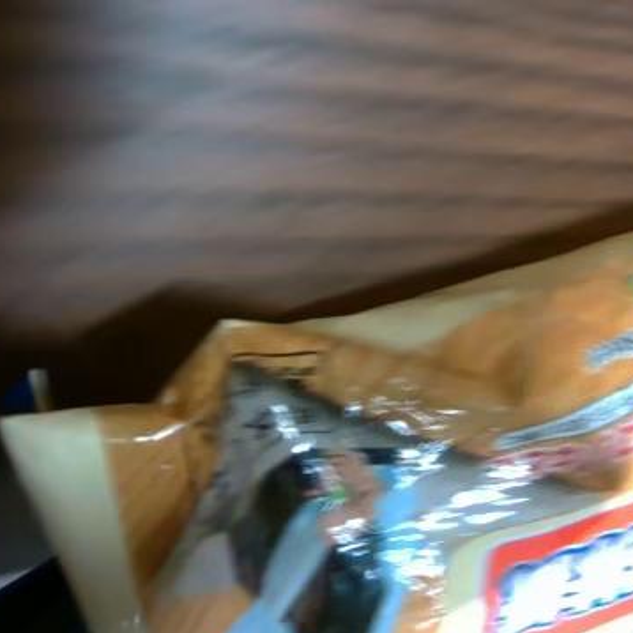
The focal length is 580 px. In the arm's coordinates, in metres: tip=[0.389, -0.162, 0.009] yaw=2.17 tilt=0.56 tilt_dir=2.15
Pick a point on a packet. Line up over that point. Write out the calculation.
Packet: pixel (388, 474)
Going straight down, the gripper lands at: (397, 523)
Gap right in the picture ≈ -0.003 m
Gap up in the picture ≈ 0.013 m
Picture right, in the arm's axes = (cos(yaw), sin(yaw)) = (cos(2.17), sin(2.17)) = (-0.564, 0.826)
Picture up, in the arm's axes = (-sin(yaw), cos(yaw)) = (-0.826, -0.564)
Move = gap right × picture right + gap up × picture up = -0.003 × (-0.564, 0.826) + 0.013 × (-0.826, -0.564) = (-0.009, -0.010) m
New position = tip + move = (0.389, -0.162) + (-0.009, -0.010) = (0.380, -0.172) m
Length of the move = √((-0.009)² + (-0.010)²) = 0.013 m
Already lined up (within 0.02 m)? 0.013 < 0.02, so yes
